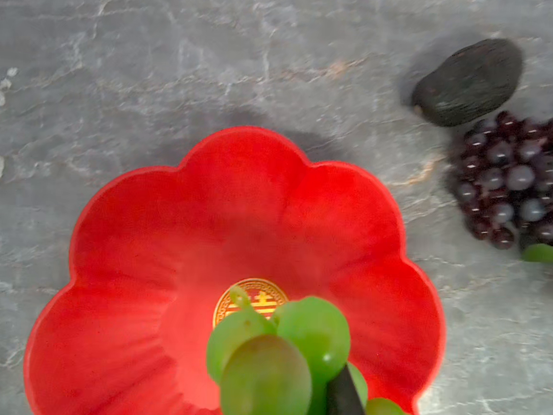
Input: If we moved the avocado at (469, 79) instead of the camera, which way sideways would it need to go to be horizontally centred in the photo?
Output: Left.
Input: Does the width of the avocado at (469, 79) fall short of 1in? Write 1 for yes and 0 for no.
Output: 0
